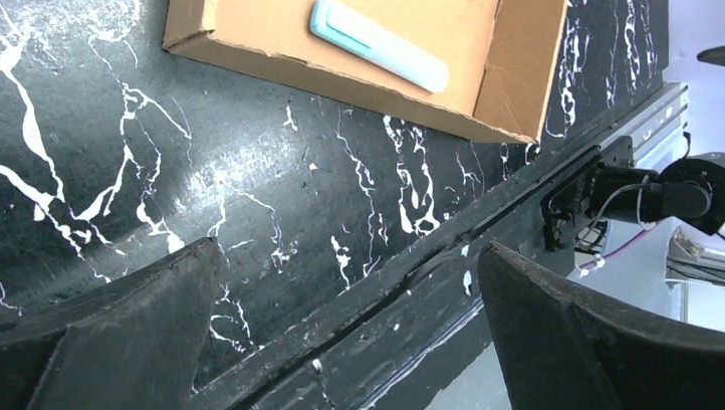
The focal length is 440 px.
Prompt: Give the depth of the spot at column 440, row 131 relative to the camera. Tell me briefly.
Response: Close to 13.9 inches.

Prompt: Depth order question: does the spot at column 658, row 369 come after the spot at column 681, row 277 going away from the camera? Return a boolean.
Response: False

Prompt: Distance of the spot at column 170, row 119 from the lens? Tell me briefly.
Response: Maybe 9.0 inches.

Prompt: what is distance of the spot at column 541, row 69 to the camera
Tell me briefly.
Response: Maybe 13.1 inches.

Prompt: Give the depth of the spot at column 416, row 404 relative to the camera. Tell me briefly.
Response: Close to 15.4 inches.

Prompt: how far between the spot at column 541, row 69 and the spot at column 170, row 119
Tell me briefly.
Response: Best guess: 10.6 inches.

